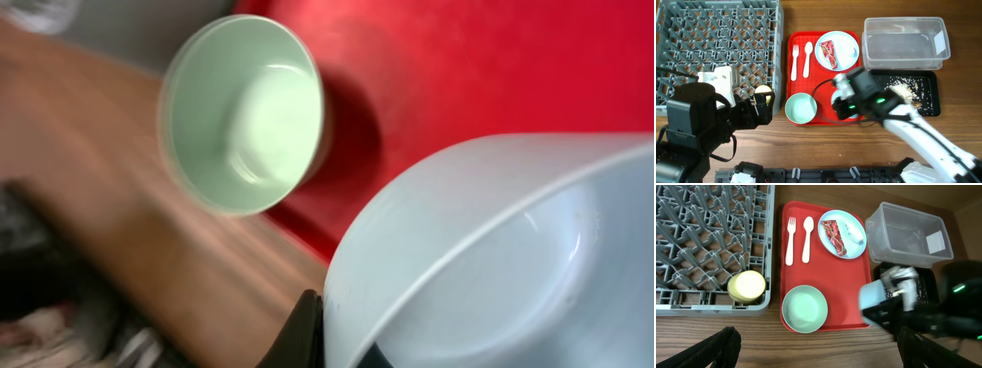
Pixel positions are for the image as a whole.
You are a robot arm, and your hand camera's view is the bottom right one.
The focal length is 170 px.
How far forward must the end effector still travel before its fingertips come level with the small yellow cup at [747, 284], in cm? 21.7
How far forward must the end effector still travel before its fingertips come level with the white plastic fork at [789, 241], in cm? 41.9
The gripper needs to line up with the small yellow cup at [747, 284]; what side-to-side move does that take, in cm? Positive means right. -14.3
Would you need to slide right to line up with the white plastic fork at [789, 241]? No
